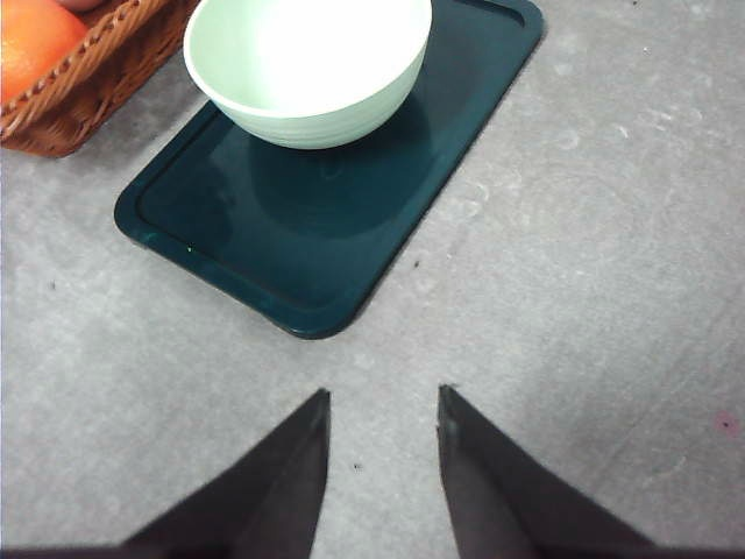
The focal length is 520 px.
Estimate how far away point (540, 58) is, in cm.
33.8
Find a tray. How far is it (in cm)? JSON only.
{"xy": [296, 232], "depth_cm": 29.4}
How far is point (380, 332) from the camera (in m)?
0.267
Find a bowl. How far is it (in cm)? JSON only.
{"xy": [309, 75], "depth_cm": 33.3}
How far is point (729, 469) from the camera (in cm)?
22.3
